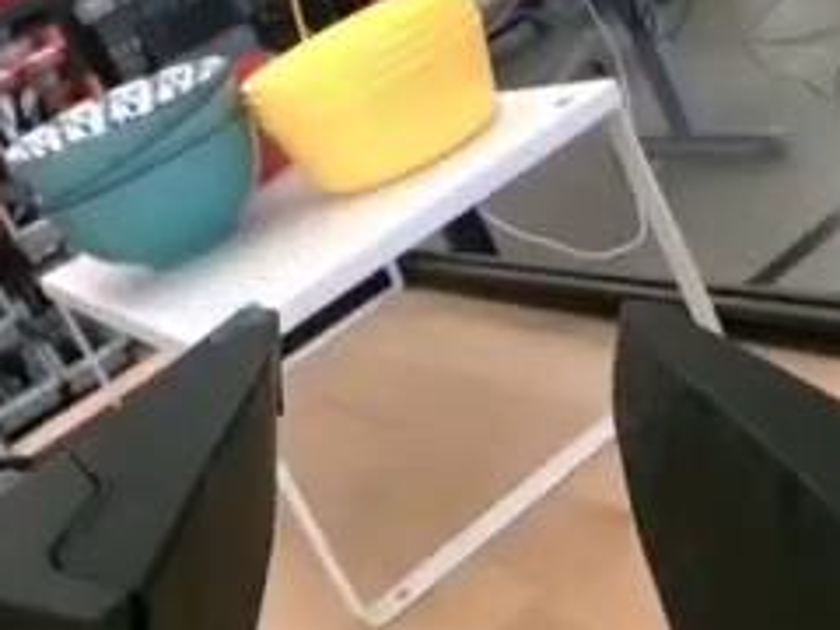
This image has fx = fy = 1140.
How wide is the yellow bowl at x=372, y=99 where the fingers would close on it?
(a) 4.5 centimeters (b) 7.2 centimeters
(b) 7.2 centimeters
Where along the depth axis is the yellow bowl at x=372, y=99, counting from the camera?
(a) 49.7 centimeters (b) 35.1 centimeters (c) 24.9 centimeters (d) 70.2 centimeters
(a) 49.7 centimeters
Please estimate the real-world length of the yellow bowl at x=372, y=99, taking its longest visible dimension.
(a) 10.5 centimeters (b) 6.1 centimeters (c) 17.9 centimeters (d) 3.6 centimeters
(a) 10.5 centimeters
